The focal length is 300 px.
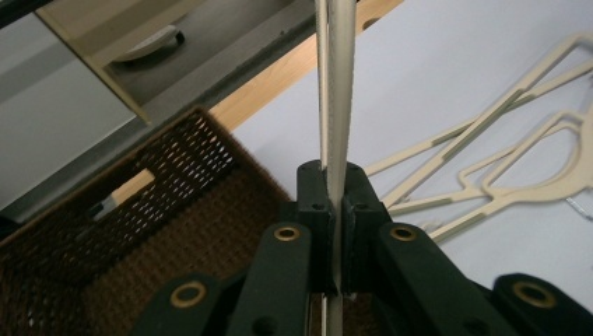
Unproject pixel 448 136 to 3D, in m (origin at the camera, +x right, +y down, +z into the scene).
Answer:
(0.192, -0.039, 0.379)

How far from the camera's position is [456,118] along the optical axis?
39.4cm

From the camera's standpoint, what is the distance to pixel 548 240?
297 millimetres

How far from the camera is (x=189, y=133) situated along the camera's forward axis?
0.351 m

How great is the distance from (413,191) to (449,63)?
8.74 inches

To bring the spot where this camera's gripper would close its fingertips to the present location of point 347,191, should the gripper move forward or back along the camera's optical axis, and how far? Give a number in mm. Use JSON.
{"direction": "back", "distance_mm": 24}

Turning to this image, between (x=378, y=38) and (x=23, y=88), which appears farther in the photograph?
(x=23, y=88)

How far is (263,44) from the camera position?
1577mm

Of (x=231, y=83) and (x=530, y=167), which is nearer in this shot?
(x=530, y=167)

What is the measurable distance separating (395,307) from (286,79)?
50.1 cm

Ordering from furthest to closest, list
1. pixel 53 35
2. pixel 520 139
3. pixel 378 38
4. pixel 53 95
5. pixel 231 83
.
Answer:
pixel 231 83 → pixel 53 95 → pixel 53 35 → pixel 378 38 → pixel 520 139

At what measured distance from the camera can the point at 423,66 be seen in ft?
1.492

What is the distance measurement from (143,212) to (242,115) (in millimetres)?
218

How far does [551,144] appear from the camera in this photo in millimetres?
347

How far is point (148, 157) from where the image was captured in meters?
0.338

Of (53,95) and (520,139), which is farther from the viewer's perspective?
(53,95)

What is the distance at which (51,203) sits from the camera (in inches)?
52.44

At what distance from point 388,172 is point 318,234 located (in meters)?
0.313

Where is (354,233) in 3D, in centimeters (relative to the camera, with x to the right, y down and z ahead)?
(1.5, 1.7, 7.9)

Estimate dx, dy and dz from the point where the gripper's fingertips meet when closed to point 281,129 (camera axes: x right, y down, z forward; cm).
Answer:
(-3.1, -6.3, 33.7)

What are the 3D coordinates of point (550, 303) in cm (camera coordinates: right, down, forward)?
(4.5, 2.4, 5.3)

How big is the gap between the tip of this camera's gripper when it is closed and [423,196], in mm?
274

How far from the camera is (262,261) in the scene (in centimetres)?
6.4

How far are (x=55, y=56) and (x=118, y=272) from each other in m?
1.102

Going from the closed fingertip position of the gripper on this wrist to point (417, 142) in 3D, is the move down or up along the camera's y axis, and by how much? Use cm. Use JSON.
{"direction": "up", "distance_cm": 3.9}

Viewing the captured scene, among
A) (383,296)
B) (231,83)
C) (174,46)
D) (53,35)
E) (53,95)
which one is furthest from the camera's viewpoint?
(174,46)

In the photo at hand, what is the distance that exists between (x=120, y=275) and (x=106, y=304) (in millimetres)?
34
